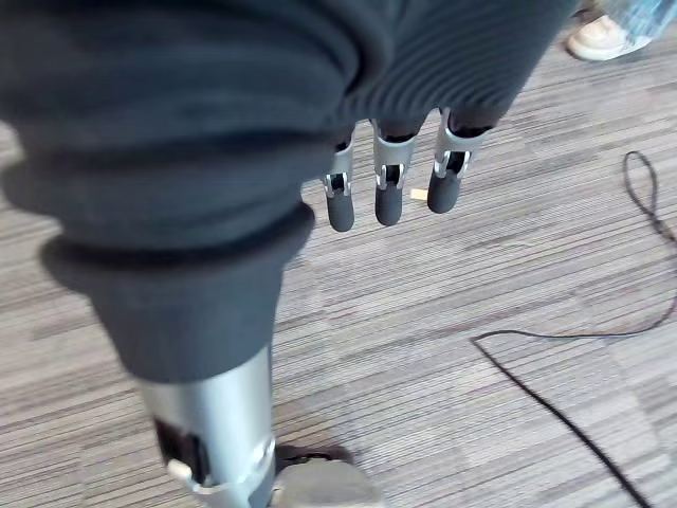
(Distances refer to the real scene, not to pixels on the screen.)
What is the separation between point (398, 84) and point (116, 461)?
0.699m

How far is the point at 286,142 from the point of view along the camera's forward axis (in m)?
0.066

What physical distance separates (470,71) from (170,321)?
87 mm

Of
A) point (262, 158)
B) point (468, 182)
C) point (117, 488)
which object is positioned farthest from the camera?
point (468, 182)

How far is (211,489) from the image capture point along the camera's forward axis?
0.094 m

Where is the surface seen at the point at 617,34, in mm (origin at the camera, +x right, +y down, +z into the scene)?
(711, -569, 790)

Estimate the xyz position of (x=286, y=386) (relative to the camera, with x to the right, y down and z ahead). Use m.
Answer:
(-0.064, 0.204, 0.583)

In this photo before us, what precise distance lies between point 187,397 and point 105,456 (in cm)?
64.6

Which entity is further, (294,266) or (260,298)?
(294,266)

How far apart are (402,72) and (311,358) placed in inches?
22.03

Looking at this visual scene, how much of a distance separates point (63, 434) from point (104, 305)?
69.2 cm

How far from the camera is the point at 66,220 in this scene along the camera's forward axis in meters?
0.061

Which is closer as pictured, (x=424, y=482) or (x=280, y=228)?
(x=280, y=228)

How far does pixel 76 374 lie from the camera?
590 millimetres

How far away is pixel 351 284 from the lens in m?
0.629

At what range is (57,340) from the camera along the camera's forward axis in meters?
0.604

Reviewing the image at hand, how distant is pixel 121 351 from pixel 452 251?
0.653m

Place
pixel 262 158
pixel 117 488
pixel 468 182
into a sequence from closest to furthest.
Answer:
pixel 262 158 → pixel 117 488 → pixel 468 182

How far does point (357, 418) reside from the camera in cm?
58.3

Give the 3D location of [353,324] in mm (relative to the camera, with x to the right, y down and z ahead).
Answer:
(57, 100, 612)

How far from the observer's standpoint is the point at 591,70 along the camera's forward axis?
2.603 ft

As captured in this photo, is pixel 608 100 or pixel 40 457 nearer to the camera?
pixel 40 457

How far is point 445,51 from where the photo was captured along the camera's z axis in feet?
0.235
